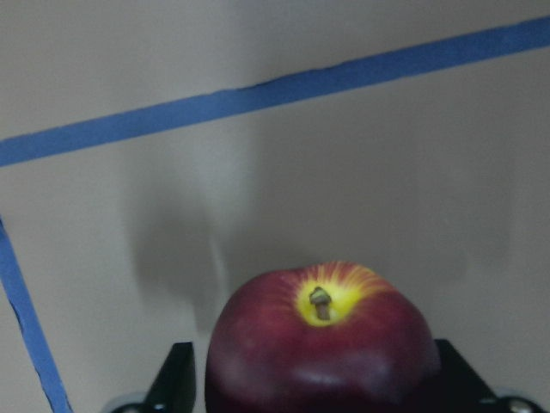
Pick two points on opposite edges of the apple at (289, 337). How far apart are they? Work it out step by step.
Real size ≈ 7.5 cm
Edges: (211, 337), (432, 337)
Size in pixels = 432 - 211 = 221 px
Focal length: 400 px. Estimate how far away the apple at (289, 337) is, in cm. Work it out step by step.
Distance = focal length × real size / size in pixels = 400 × 7.5 / 221 = 13.6 cm
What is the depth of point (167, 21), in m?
0.143
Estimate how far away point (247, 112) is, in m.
0.153
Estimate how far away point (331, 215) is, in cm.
16.5
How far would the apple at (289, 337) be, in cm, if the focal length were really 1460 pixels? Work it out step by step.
Distance = focal length × real size / size in pixels = 1460 × 7.5 / 221 = 49.5 cm
